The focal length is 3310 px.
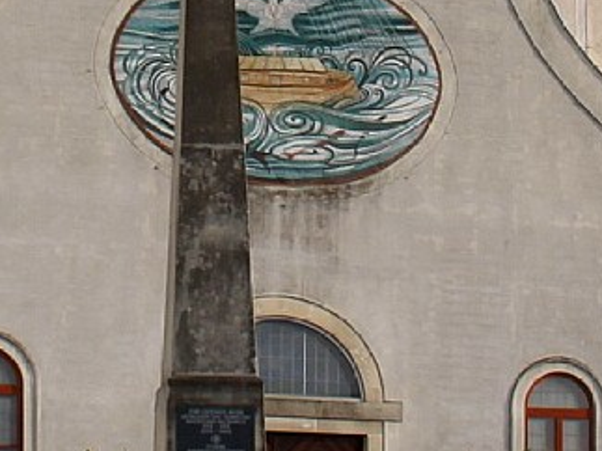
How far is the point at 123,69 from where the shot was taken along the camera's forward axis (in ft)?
126

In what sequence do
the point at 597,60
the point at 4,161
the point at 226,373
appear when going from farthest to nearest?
the point at 597,60, the point at 4,161, the point at 226,373

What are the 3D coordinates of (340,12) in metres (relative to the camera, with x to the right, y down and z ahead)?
(0.46, -2.53, 39.33)

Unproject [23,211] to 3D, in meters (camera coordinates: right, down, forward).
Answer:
(-3.16, -0.16, 37.68)

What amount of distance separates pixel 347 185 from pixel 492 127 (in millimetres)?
2009

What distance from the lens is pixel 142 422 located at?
3789 cm

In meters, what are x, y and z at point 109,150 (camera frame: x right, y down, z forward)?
(-2.21, -0.87, 38.15)

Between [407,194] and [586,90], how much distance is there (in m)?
2.71

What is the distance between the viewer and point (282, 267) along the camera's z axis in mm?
38568

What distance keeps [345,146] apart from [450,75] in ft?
5.32

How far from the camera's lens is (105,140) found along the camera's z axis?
38.1 m

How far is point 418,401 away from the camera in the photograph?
38914 millimetres

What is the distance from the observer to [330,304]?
38706mm

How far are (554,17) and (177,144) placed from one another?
9177 mm

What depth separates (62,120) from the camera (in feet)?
125

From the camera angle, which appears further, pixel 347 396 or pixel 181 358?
pixel 347 396

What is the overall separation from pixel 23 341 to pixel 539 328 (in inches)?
248

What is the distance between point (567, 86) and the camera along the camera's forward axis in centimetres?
4005

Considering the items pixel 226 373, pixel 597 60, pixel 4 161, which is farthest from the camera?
pixel 597 60

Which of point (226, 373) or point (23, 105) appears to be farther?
point (23, 105)

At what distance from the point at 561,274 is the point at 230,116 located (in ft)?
27.6

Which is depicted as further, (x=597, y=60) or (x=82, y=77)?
(x=597, y=60)

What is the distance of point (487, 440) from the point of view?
39120 mm
